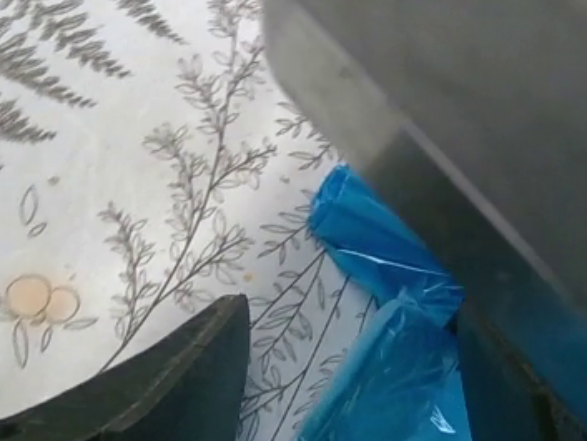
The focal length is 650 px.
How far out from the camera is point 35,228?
165 millimetres

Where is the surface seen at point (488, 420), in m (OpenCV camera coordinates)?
(0.034, 0.035, 0.110)

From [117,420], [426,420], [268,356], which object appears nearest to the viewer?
[117,420]

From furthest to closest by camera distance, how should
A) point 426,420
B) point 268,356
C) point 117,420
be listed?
1. point 268,356
2. point 426,420
3. point 117,420

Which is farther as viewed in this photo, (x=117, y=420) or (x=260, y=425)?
(x=260, y=425)

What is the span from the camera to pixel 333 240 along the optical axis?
18.5 centimetres

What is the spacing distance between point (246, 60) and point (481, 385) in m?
0.116

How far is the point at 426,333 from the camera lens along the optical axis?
159mm

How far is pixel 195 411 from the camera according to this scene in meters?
0.102

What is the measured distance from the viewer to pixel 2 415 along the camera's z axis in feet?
0.509

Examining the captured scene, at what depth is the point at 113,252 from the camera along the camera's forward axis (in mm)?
169

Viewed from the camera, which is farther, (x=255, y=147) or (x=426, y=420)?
(x=255, y=147)

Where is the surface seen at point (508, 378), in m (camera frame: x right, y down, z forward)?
(0.033, 0.024, 0.096)

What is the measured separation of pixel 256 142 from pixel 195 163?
19 mm

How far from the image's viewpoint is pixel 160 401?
0.285 ft

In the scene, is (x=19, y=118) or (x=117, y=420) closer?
(x=117, y=420)

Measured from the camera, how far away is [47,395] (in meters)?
0.158

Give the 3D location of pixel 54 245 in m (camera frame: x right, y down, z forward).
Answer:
(-0.058, 0.006, 0.166)

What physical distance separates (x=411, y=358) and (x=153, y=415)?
8.7cm

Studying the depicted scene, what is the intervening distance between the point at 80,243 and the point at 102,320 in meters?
0.020

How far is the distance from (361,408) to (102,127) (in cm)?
9.7

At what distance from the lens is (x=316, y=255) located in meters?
0.185
